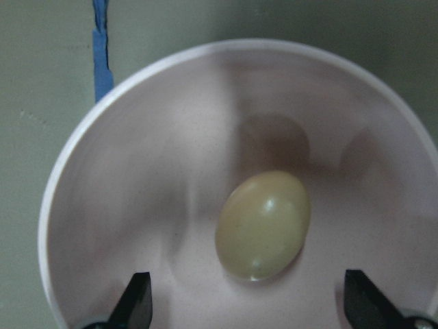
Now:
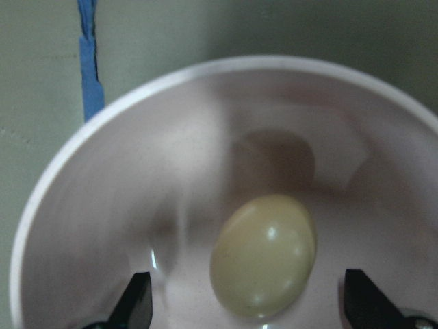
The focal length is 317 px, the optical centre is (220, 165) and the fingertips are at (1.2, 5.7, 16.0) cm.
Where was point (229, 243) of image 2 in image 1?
[232, 215]
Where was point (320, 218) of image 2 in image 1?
[314, 195]
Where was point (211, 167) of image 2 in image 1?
[216, 148]
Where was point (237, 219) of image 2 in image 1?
[240, 194]
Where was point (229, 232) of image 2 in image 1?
[232, 206]
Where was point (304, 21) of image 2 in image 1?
[295, 18]
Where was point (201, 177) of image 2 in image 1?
[207, 158]
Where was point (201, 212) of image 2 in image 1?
[206, 191]
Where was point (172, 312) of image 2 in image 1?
[180, 281]
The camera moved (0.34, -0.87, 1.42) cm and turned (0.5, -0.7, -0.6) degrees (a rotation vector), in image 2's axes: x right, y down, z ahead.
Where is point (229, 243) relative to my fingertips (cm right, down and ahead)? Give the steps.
Same point in image 1: (232, 215)
Lens distortion: small
With the camera's turn undone = (232, 215) rotated by (-0.5, 0.7, 0.6) degrees = (235, 218)
Shift in y = 218 − 243 = -25 px
Pixels from centre = 218 − 165 = 53 px
Depth = (focal length × move down − pixels from centre × move ahead) ÷ shift = (317 × (-0.87) − 53 × 1.42) ÷ (-25) = (-275.79 − 75.26) ÷ (-25) = -351.05 ÷ (-25) = 14.0 cm
Right of the camera = (x − centre x) × depth ÷ focal length = (229 − 220) × 14.0 ÷ 317 = 0.4 cm
Down from the camera = (y − centre y) × depth ÷ focal length = (243 − 165) × 14.0 ÷ 317 = 3.4 cm
From the fingertips = (right, down, depth) − fingertips = (0.4, 3.4, 14.0) − (1.2, 5.7, 16.0) = (-0.8, -2.3, -2.0) cm
Between the fingers? no
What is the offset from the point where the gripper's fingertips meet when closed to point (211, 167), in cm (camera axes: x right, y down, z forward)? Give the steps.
Same point in image 1: (216, 148)
Lens distortion: small
With the camera's turn undone = (216, 148) rotated by (-0.5, 0.7, 0.6) degrees = (220, 151)
Shift in y = 151 − 167 = -16 px
Pixels from centre = 151 − 165 = -14 px
Depth = (focal length × move down − pixels from centre × move ahead) ÷ shift = (317 × (-0.87) − (-14) × 1.42) ÷ (-16) = (-275.79 − (-19.88)) ÷ (-16) = -255.91 ÷ (-16) = 16.0 cm
Right of the camera = (x − centre x) × depth ÷ focal length = (211 − 220) × 16.0 ÷ 317 = -0.5 cm
Down from the camera = (y − centre y) × depth ÷ focal length = (167 − 165) × 16.0 ÷ 317 = 0.1 cm
From the fingertips = (right, down, depth) − fingertips = (-0.5, 0.1, 16.0) − (1.2, 5.7, 16.0) = (-1.7, -5.6, 0.0) cm
Between the fingers? no
